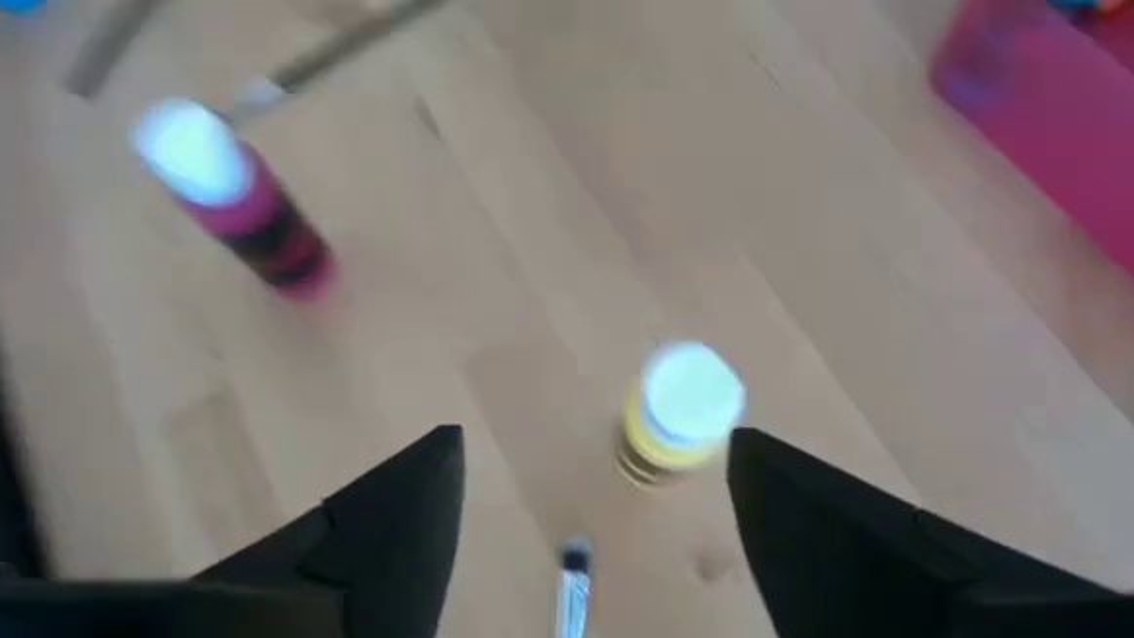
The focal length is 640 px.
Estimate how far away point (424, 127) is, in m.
0.322
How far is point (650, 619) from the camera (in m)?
0.246
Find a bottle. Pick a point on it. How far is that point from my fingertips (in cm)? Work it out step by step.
Where the fingertips would meet: pixel (605, 454), depth ≈ 10.9 cm
Bottle: pixel (219, 178), depth ≈ 21.4 cm
Ahead = object depth − fingertip depth = 21.4 − 10.9 = 10.5 cm
Right of the fingertips ≈ -12.1 cm
Down from the fingertips ≈ -7.5 cm
Straight-line distance = √(ahead² + right² + down²) = √(10.5² + (-12.1)² + (-7.5)²) = 17.7 cm
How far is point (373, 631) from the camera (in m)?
0.066
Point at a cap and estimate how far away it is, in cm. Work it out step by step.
Pixel: (188, 147)
Opposite edges: (167, 183), (225, 126)
Size in the image = √((225 − 167)² + (183 − 126)²) = 81 px
Actual size ≈ 2.7 cm
Distance from the camera = focal length × actual size ÷ size in the image = 640 × 2.7 ÷ 81 = 21.3 cm
